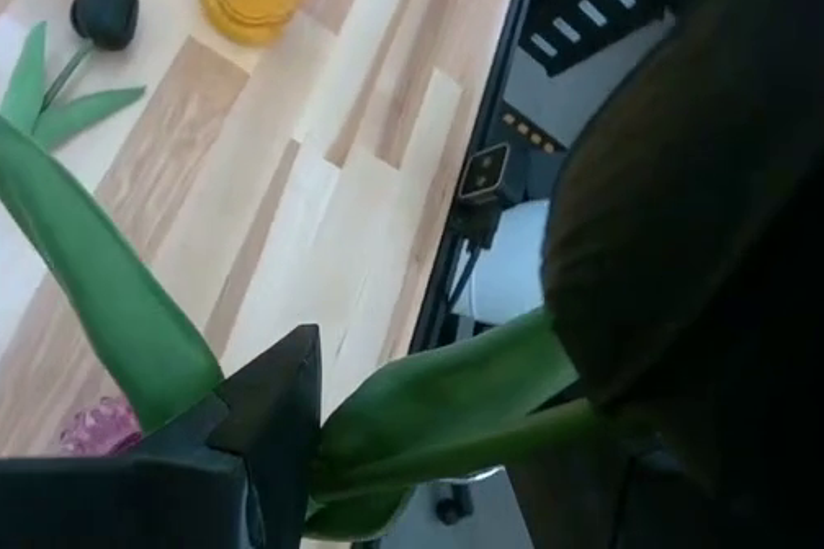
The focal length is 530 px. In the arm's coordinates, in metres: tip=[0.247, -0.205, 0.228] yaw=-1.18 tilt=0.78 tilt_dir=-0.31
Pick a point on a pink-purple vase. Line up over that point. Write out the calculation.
Pink-purple vase: at (100, 427)
Going straight down, the gripper lands at: (402, 352)
Gap right in the picture ≈ -0.026 m
Gap up in the picture ≈ -0.031 m
Picture right, in the arm's axes = (cos(yaw), sin(yaw)) = (cos(-1.18), sin(-1.18)) = (0.381, -0.925)
Picture up, in the arm's axes = (-sin(yaw), cos(yaw)) = (0.925, 0.381)
Move = gap right * picture right + gap up * picture up = -0.026 * (0.381, -0.925) + (-0.031) * (0.925, 0.381) = (-0.039, 0.012) m
New position = tip + move = (0.247, -0.205) + (-0.039, 0.012) = (0.208, -0.193) m
Length of the move = sqrt((-0.039)^2 + 0.012^2) = 0.041 m
Lined up before the move (within 0.02 m)? 0.041 >= 0.02, so no
